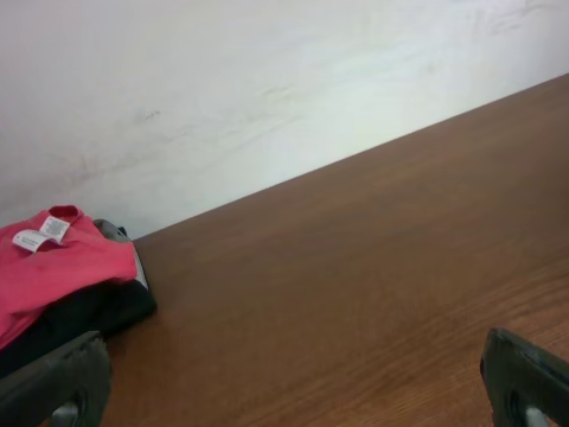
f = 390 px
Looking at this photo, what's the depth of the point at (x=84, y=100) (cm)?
Approximately 53.4 centimeters.
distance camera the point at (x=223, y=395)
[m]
Approximately 0.307 meters.
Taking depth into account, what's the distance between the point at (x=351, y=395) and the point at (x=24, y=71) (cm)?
Approximately 54.6 centimeters.
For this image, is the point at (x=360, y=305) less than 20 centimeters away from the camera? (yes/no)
No.
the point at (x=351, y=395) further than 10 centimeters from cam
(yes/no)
Yes.
